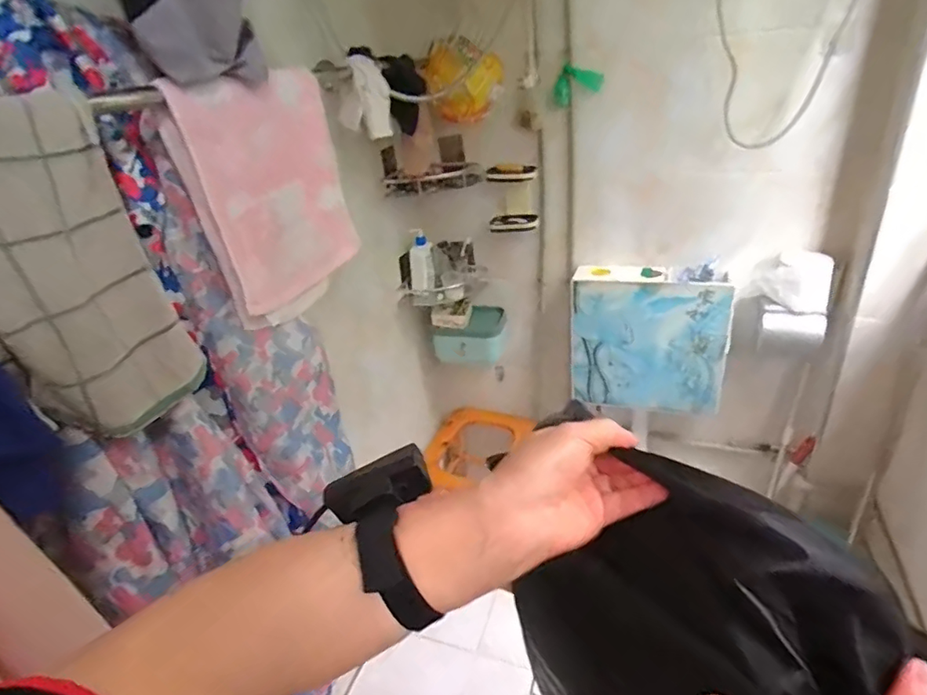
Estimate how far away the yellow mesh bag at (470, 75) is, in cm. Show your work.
Endpoints: (461, 35), (461, 124)
Physical span ≈ 18.4 cm
Apparent span = 124 − 35 = 89 px
Focal length ≈ 540 px
Distance = focal length × physical span / apparent span = 540 × 18.4 / 89 = 111.6 cm
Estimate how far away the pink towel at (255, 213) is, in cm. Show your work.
Endpoints: (223, 77), (286, 322)
Physical span ≈ 36.3 cm
Apparent span = √((286 − 223)² + (322 − 77)²) = 253 px
Distance = focal length × physical span / apparent span = 540 × 36.3 / 253 = 77.5 cm
